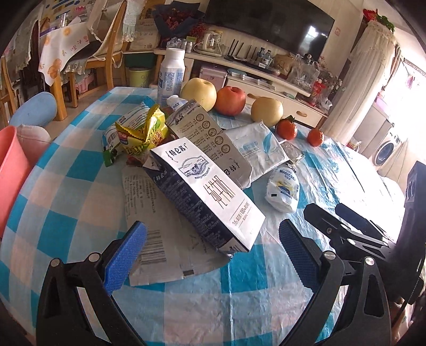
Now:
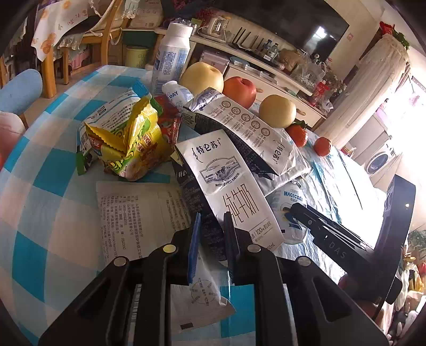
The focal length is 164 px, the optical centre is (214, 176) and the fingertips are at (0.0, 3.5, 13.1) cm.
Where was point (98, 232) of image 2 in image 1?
[122, 201]
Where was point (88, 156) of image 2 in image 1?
[114, 151]
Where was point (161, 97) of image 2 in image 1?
[166, 109]
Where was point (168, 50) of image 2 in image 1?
[168, 71]
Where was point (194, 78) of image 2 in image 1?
[191, 91]
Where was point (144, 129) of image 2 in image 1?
[157, 126]
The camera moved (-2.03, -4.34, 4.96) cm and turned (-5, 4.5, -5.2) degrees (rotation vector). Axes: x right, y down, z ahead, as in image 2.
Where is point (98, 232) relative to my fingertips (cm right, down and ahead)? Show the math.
Same point in image 1: (122, 201)
Lens distortion: too large to triangulate
Depth by eye ≈ 11.4 cm
Right of the camera ≈ -10.3 cm
Down from the camera ≈ 5.1 cm
From the fingertips = (right, down, depth) - fingertips = (-10.3, 5.1, 11.4) - (0.0, 3.5, 13.1) = (-10.3, 1.6, -1.7) cm
If I closed now, would that point be between the fingertips? no
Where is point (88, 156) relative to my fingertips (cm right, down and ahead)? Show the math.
Same point in image 1: (114, 151)
Lens distortion: large, but it has little effect on this depth
With the camera's turn undone = (114, 151) rotated by (5, -4.5, 5.2) degrees = (97, 124)
Shift in y = 124 - 156 = -32 px
Pixels from centre = 124 - 176 = -52 px
Depth = (focal length · move down - pixels from centre · move ahead) / shift = (164 · (-4.34) - (-52) · 4.96) / (-32) = (-711.76 - (-257.92)) / (-32) = -453.84 / (-32) = 14.2 cm
Right of the camera ≈ -13.9 cm
Down from the camera ≈ -2.2 cm
From the fingertips = (right, down, depth) - fingertips = (-13.9, -2.2, 14.2) - (0.0, 3.5, 13.1) = (-13.9, -5.7, 1.1) cm
If I closed now, would that point be between the fingertips? no
